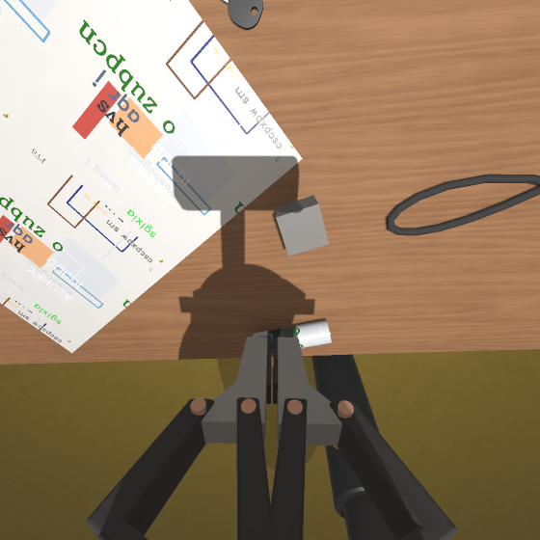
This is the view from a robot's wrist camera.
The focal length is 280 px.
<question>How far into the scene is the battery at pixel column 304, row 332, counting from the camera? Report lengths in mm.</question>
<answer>249 mm, roughly.</answer>
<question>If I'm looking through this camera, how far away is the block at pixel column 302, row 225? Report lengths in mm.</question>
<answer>Around 192 mm.</answer>
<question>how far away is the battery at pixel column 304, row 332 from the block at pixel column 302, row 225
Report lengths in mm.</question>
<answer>104 mm or so.</answer>
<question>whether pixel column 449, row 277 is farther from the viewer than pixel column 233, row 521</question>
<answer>no</answer>
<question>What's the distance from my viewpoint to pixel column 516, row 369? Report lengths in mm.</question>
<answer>Somewhere near 1277 mm.</answer>
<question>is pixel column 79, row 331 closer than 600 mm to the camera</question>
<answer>yes</answer>
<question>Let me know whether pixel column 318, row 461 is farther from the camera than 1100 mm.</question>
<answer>yes</answer>
